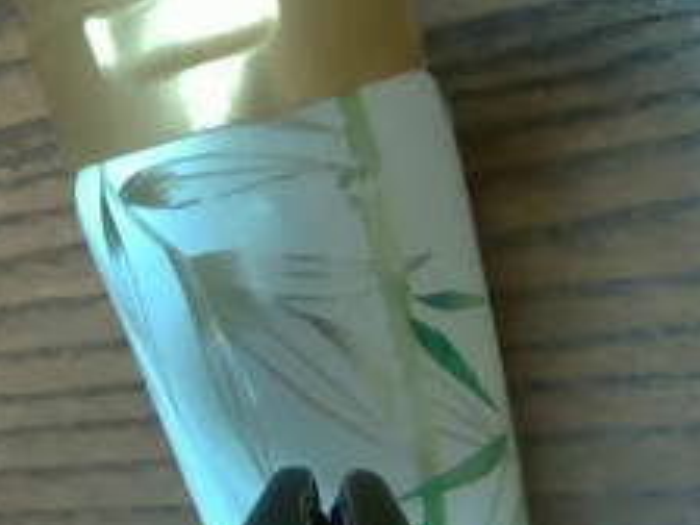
What is the depth value of the spot at column 248, row 151? Round it. Reply in plain English. Answer: Looks like 11 centimetres.
which is nearer, the spot at column 67, row 339 or the spot at column 345, row 4
Reply in plain English. Answer: The spot at column 345, row 4 is the nearer one.
Is the spot at column 329, row 157 more in the foreground than the spot at column 51, row 432? Answer: yep
